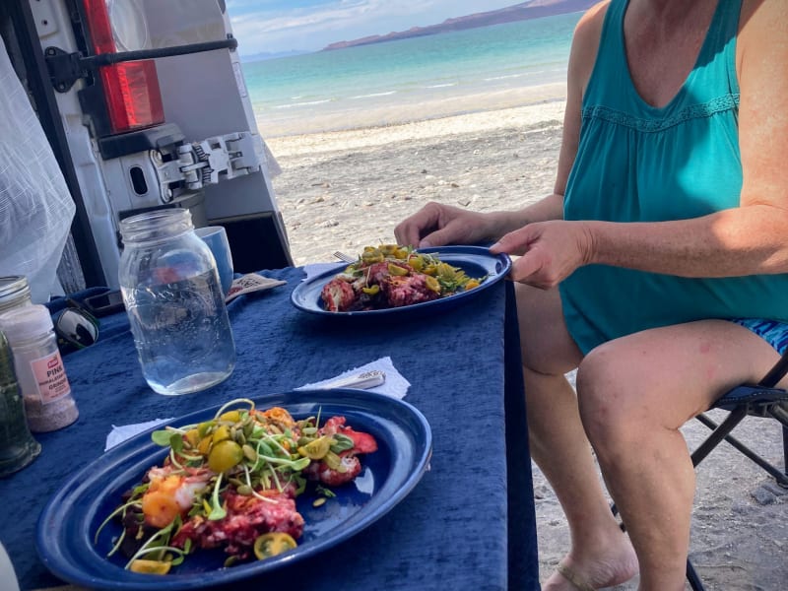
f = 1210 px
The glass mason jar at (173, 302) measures 0.09 m across.
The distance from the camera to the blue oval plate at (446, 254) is 1.41 m.
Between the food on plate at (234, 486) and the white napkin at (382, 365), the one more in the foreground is the food on plate.
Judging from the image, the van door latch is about 0.17 m long.
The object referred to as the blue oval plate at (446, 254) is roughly 0.24 m long.
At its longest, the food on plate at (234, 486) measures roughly 0.21 m.
